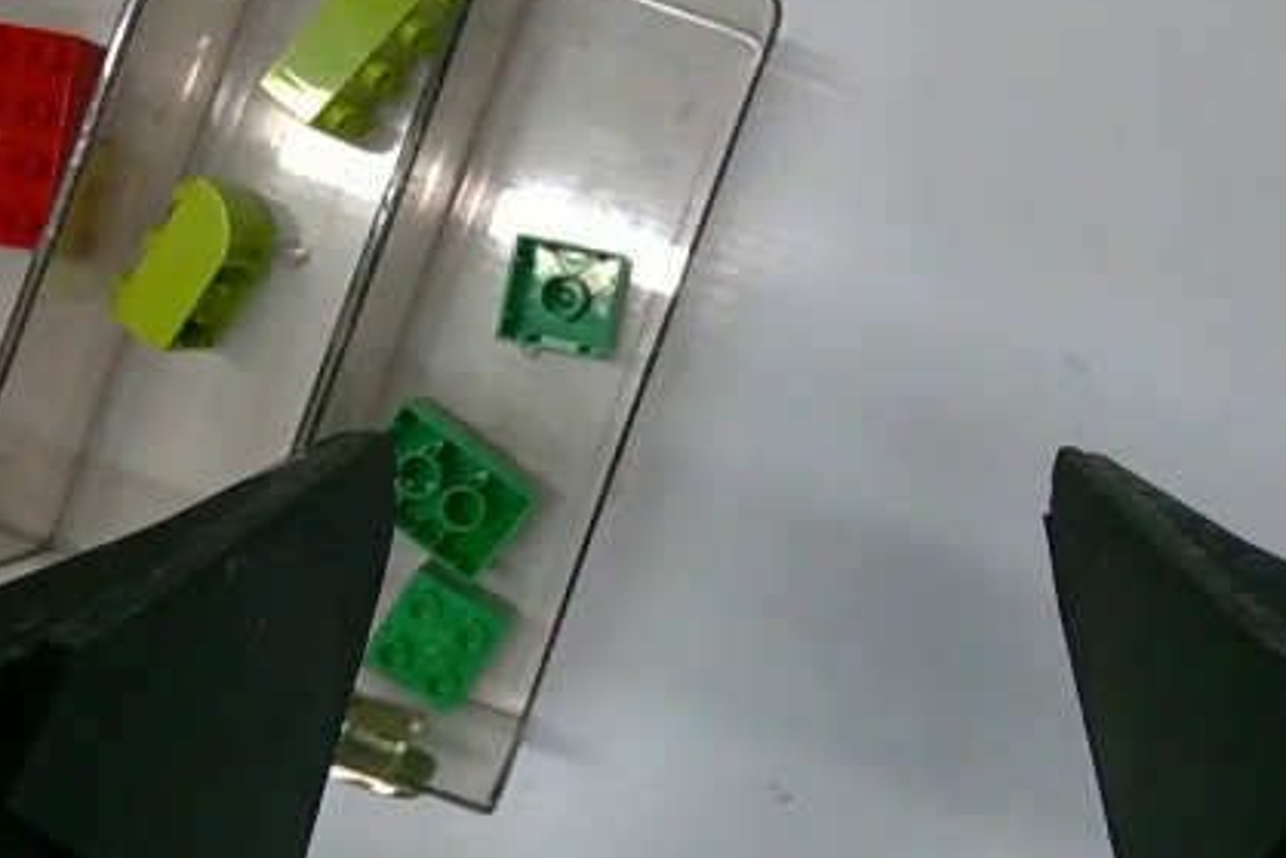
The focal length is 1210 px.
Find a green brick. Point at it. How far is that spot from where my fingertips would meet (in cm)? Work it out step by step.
Where the fingertips would meet: pixel (713, 469), depth ~ 14.9 cm
Green brick: pixel (444, 628), depth ~ 34.8 cm
Forward = object depth - fingertip depth = 34.8 - 14.9 = 19.9 cm
Right of the fingertips ~ -8.6 cm
Down from the fingertips ~ 6.8 cm
Distance = sqrt(forward**2 + right**2 + down**2) = sqrt(19.9**2 + (-8.6)**2 + 6.8**2) = 22.7 cm
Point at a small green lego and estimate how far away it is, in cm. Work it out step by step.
Position in the image: (213, 247)
Edges: (151, 342), (247, 188)
Apparent span = sqrt((247 - 151)**2 + (342 - 188)**2) = 181 px
Real span ~ 5.1 cm
Distance from the camera = focal length * real span / apparent span = 1210 * 5.1 / 181 = 34.1 cm
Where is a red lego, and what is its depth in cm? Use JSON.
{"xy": [29, 84], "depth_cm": 34.3}
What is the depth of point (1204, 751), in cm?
9.6
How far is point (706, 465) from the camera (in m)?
0.372
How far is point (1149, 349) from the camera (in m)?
0.374
